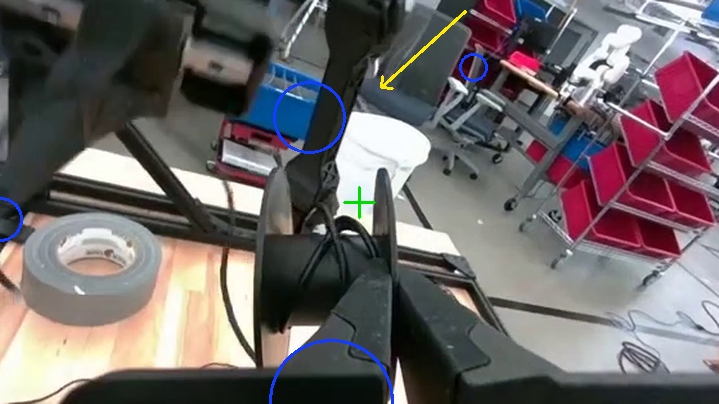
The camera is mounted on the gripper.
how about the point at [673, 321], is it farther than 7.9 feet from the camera Yes
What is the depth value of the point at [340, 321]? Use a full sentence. Looking through the camera, the point at [340, 321] is about 0.2 feet away.
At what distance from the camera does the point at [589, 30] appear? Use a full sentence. Looking through the camera, the point at [589, 30] is about 16.1 feet away.
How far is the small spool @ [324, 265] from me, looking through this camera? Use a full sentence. The distance between the lens and the small spool @ [324, 265] is 0.4 feet.
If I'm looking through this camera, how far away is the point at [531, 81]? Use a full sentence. The depth of the point at [531, 81] is 12.3 feet.
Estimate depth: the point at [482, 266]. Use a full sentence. The distance between the lens and the point at [482, 266] is 8.6 feet.
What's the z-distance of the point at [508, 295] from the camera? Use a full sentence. Measured from the camera, the point at [508, 295] is 8.1 feet away.
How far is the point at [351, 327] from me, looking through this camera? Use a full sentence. The point at [351, 327] appears at a camera distance of 0.2 feet.
